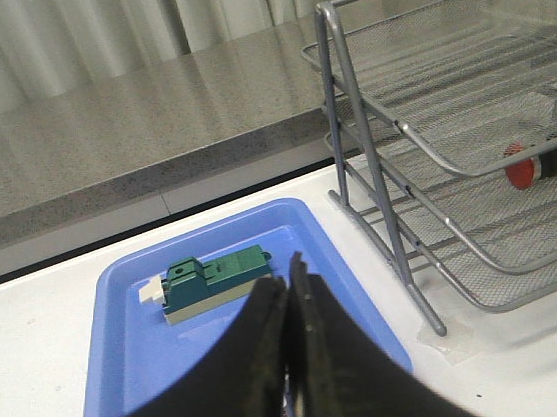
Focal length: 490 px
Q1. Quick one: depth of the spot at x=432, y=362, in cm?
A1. About 40.7cm.

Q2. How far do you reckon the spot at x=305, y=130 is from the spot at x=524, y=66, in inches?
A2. About 11.7in.

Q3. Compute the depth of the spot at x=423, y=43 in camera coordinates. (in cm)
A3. About 60.2cm.

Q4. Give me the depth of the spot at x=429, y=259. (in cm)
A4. About 40.8cm.

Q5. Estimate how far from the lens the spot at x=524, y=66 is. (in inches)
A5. About 19.3in.

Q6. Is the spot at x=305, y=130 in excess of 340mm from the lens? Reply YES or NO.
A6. YES.

